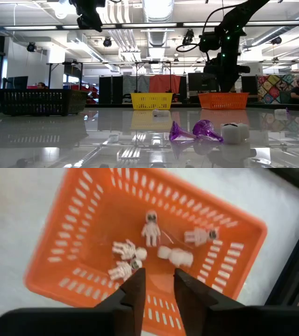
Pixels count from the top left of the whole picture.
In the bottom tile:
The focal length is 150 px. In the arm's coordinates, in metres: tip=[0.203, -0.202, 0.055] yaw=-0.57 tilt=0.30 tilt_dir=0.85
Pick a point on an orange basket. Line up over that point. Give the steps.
Orange basket: at (93, 210)
Going straight down, the gripper lands at: (156, 264)
Gap right in the picture ~ -0.062 m
Gap up in the picture ~ 0.055 m
Picture right, in the arm's axes = (cos(yaw), sin(yaw)) = (cos(-0.57), sin(-0.57)) = (0.842, -0.540)
Picture up, in the arm's axes = (-sin(yaw), cos(yaw)) = (0.540, 0.842)
Move = gap right * picture right + gap up * picture up = -0.062 * (0.842, -0.540) + 0.055 * (0.540, 0.842) = (-0.023, 0.080) m
Target = tip + move = (0.203, -0.202) + (-0.023, 0.080) = (0.180, -0.122) m
Distance to move = sqrt((-0.023)**2 + 0.080**2) = 0.083 m
Already lined up (within 0.02 m)? 0.083 >= 0.02, so no
